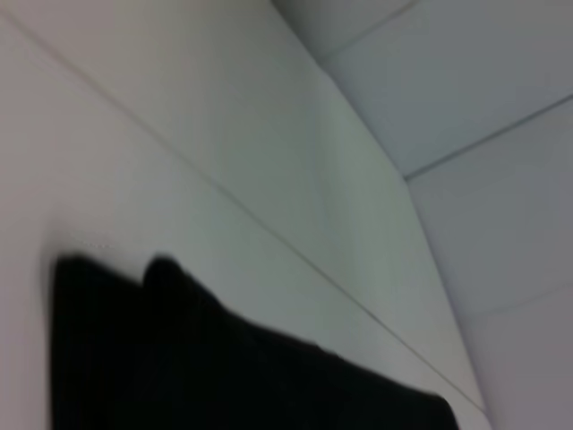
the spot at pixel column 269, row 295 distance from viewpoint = 41.9 centimeters.
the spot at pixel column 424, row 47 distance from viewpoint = 101.7 centimeters.
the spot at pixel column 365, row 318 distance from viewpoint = 59.6 centimeters.
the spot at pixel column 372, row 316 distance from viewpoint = 61.7 centimeters.
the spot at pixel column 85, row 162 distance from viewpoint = 30.0 centimeters.
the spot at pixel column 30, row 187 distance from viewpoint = 25.7 centimeters.
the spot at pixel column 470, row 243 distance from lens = 109.7 centimeters.
